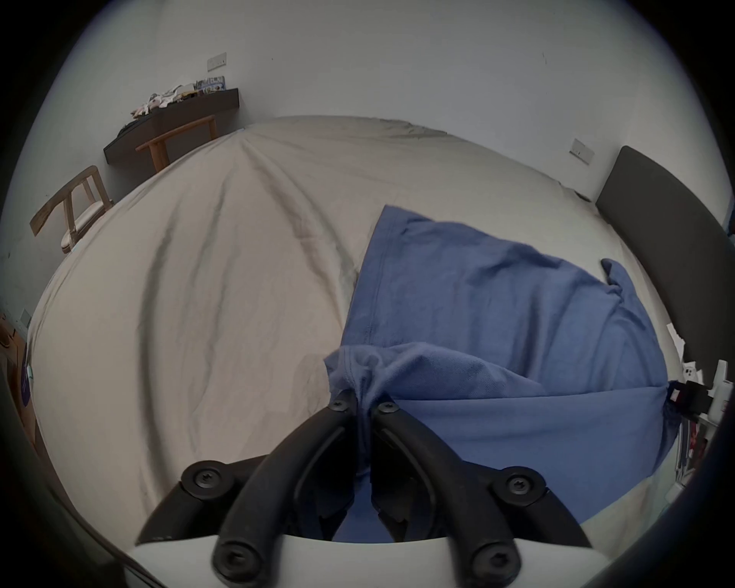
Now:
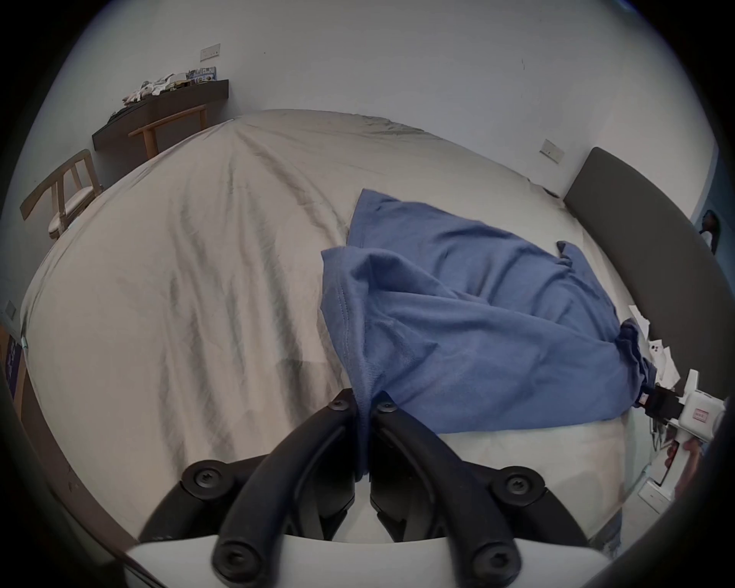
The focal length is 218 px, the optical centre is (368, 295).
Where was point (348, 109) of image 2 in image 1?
[364, 113]
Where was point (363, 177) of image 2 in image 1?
[381, 191]
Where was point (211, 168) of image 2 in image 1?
[205, 188]
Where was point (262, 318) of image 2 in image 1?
[239, 420]
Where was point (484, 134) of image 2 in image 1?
[509, 134]
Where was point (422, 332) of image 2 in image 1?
hidden
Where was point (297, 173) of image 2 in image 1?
[299, 191]
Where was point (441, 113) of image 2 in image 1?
[462, 114]
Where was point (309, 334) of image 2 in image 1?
hidden
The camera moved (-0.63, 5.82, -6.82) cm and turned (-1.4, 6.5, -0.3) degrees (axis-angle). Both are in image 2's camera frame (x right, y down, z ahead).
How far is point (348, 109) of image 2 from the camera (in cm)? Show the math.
Same point in image 1: (364, 113)
Lens distortion: too large to triangulate
Estimated depth ≈ 89.8 cm
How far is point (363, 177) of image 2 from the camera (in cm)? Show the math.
Same point in image 1: (381, 191)
Lens distortion: too large to triangulate
Estimated depth ≈ 37.0 cm
